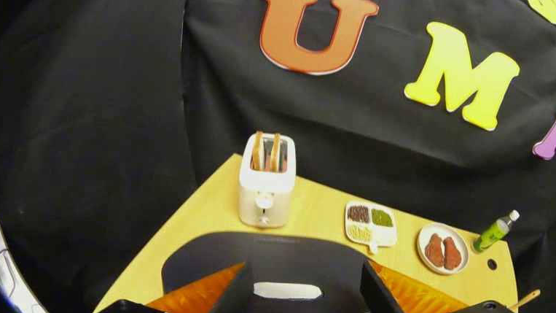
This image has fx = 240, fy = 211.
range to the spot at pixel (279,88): 66.5 centimetres
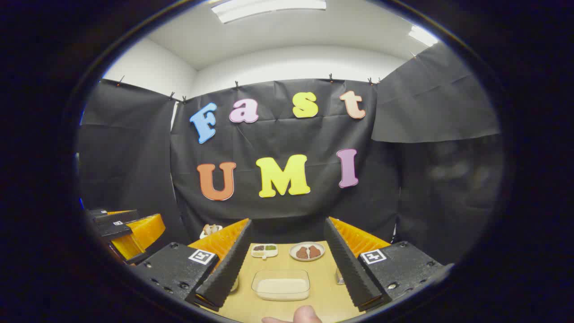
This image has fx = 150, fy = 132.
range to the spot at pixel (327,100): 108.3 centimetres
